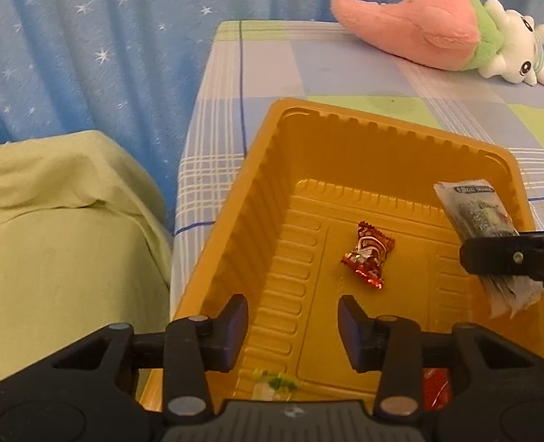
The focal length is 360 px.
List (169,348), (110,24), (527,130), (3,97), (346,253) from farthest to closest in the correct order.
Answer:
(3,97) → (110,24) → (527,130) → (346,253) → (169,348)

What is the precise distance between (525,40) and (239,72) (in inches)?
17.33

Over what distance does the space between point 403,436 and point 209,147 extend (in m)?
0.33

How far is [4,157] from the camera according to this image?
638mm

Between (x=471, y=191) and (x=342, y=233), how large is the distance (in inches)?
4.61

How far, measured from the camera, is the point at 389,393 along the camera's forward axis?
62 mm

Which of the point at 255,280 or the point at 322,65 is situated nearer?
the point at 255,280

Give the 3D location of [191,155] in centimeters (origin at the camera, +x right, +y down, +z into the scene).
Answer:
(-7.8, -6.2, 34.0)

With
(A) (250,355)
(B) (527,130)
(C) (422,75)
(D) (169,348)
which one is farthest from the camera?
(C) (422,75)

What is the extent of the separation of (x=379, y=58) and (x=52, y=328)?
0.72 m

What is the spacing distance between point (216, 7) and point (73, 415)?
695 millimetres

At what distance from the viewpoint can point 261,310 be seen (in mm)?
245

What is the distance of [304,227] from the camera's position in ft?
0.95

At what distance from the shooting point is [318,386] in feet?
0.70

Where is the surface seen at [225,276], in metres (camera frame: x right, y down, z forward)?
(-0.026, 0.032, 0.202)

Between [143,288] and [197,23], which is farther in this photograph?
[143,288]

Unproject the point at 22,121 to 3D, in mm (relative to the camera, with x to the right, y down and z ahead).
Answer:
(-636, -247, 729)

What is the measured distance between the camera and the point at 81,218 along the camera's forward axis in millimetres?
723

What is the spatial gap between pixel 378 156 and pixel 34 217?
2.574ft

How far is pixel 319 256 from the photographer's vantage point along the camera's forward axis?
272 millimetres

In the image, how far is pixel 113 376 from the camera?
0.223ft

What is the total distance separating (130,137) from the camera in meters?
0.79
